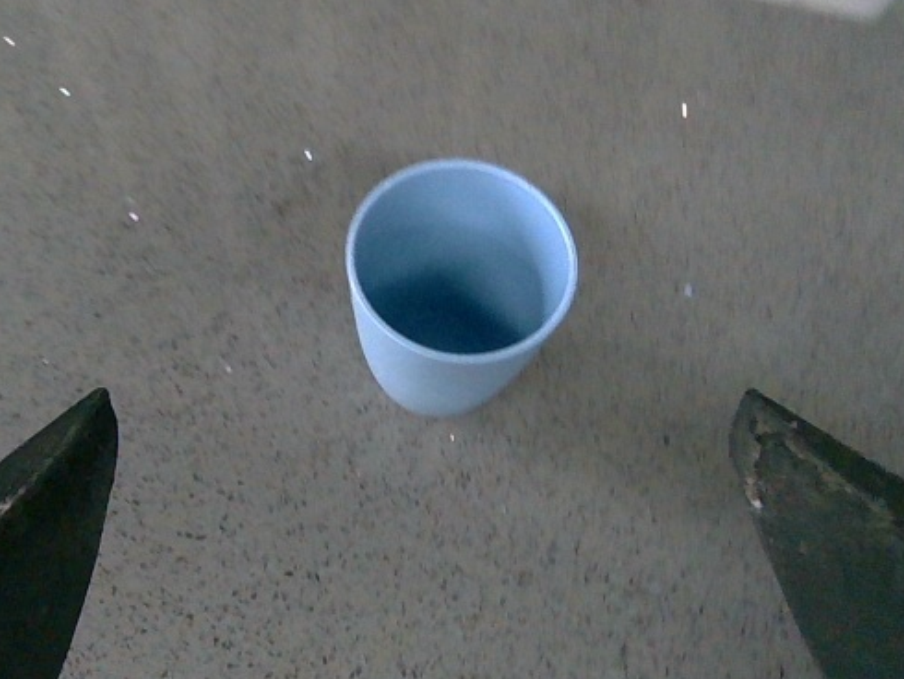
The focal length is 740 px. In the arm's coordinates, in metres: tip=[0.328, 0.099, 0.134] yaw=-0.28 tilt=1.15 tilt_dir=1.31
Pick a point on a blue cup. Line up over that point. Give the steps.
Blue cup: at (462, 255)
Where the gripper would land: (377, 657)
Offset right in the image ≈ 0.036 m
Offset up in the image ≈ 0.143 m
Image right, in the arm's axes = (cos(yaw), sin(yaw)) = (cos(-0.28), sin(-0.28)) = (0.961, -0.276)
Image up, in the arm's axes = (-sin(yaw), cos(yaw)) = (0.276, 0.961)
Move = offset right * image right + offset up * image up = 0.036 * (0.961, -0.276) + 0.143 * (0.276, 0.961) = (0.074, 0.127) m
New position = tip + move = (0.328, 0.099) + (0.074, 0.127) = (0.402, 0.226) m
Length of the move = sqrt(0.074^2 + 0.127^2) = 0.147 m
Already lined up (within 0.02 m)? 0.147 >= 0.02, so no
